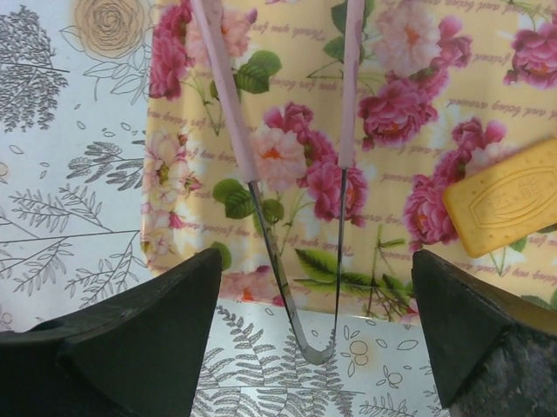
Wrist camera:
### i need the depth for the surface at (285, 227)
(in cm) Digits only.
18.6

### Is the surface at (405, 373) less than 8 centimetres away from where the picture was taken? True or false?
False.

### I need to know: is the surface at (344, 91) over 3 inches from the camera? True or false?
True.

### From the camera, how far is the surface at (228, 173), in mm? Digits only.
190

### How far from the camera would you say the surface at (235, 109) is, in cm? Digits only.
18.4

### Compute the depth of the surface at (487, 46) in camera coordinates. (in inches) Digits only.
6.3

